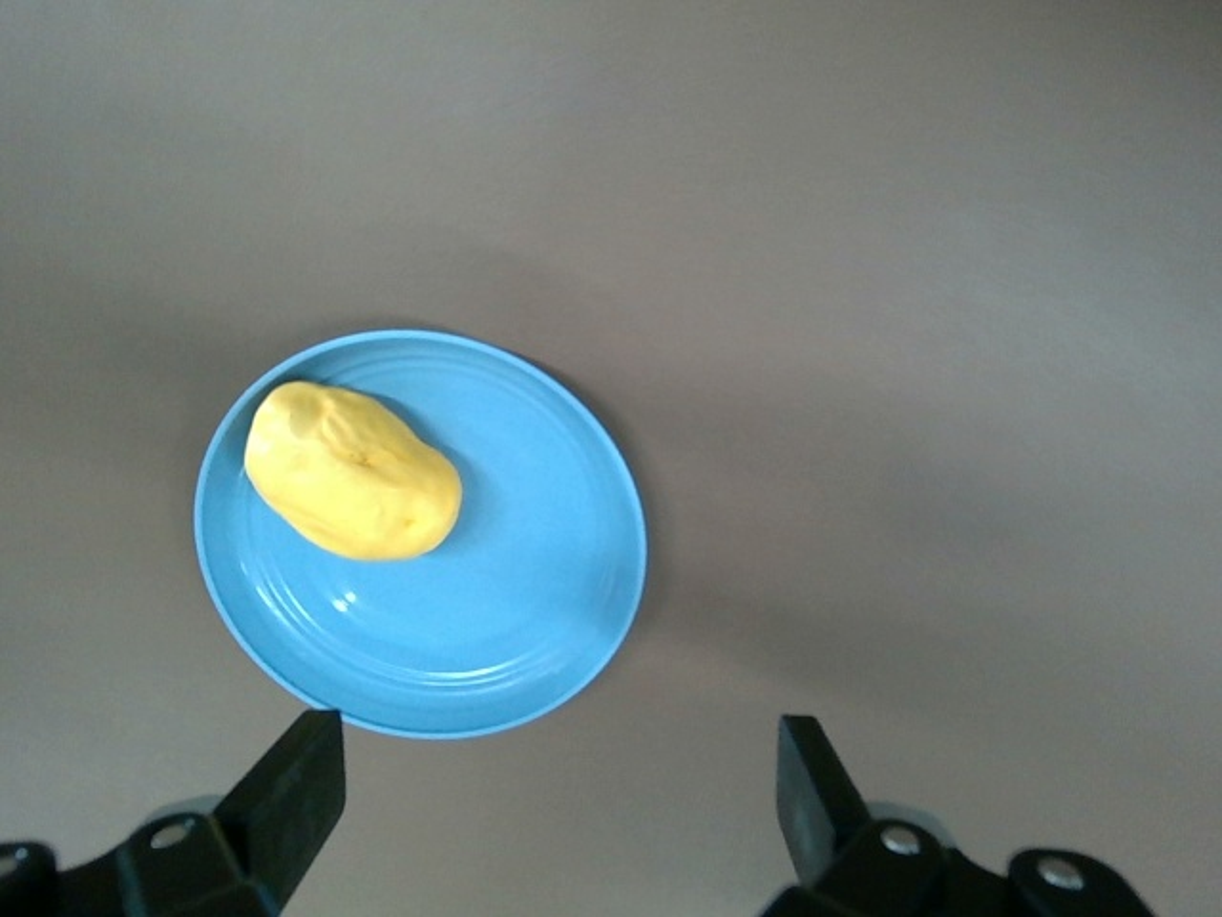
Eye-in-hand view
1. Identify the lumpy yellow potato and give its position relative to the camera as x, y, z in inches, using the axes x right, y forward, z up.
(-4.2, 11.1, 0.0)
